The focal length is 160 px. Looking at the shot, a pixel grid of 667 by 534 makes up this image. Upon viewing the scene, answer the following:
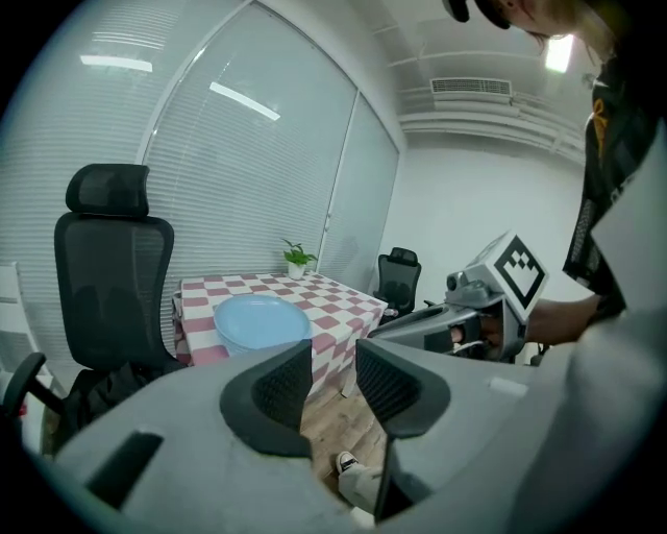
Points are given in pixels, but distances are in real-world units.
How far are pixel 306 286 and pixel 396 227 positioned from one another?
1572mm

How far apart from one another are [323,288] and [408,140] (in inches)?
97.48

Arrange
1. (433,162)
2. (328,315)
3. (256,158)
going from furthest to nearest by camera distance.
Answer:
(433,162)
(256,158)
(328,315)

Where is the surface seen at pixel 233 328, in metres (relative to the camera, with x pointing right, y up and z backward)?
(-0.246, -0.159, -0.336)

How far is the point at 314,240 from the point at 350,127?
97.4 centimetres

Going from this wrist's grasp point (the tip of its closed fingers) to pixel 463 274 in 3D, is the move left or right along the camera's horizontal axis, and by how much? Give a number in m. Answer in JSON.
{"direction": "right", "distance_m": 0.144}

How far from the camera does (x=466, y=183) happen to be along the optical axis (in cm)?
148.9

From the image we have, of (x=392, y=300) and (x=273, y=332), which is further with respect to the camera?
(x=392, y=300)

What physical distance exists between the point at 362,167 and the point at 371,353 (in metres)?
1.542

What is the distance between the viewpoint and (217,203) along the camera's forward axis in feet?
1.953

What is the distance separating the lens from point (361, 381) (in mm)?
97

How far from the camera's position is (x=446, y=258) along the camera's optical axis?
164.2 cm

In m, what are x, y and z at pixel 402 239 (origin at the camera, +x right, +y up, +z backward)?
(0.884, 0.315, -1.890)

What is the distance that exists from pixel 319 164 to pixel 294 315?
96.2cm

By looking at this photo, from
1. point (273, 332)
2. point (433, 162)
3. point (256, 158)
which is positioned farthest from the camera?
point (433, 162)

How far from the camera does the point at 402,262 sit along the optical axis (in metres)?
1.638

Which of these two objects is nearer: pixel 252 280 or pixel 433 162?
pixel 252 280

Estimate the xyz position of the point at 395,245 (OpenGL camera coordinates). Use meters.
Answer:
(0.799, 0.237, -1.931)

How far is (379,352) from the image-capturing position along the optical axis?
0.087m

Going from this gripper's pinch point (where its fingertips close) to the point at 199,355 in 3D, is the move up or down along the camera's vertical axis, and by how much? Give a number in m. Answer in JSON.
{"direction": "down", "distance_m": 0.142}

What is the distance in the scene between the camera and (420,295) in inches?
70.32

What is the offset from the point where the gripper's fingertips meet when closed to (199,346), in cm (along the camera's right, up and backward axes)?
(-31.0, -13.4, -15.6)

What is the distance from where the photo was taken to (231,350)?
0.901 feet

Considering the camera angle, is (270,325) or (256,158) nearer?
(270,325)

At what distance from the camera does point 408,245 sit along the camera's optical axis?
1861mm

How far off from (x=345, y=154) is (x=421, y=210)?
1.241 metres

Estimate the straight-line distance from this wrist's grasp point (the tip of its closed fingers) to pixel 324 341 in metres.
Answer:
0.350
